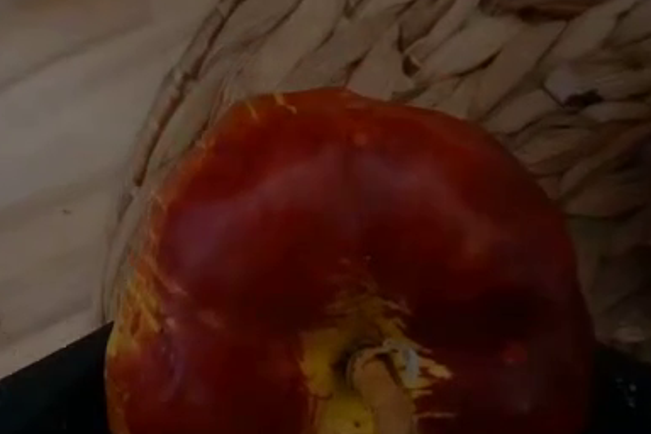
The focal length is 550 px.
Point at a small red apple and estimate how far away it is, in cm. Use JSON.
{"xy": [344, 314], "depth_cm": 6.8}
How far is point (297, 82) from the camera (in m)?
0.153
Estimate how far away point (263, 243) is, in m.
0.067
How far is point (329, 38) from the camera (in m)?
0.155
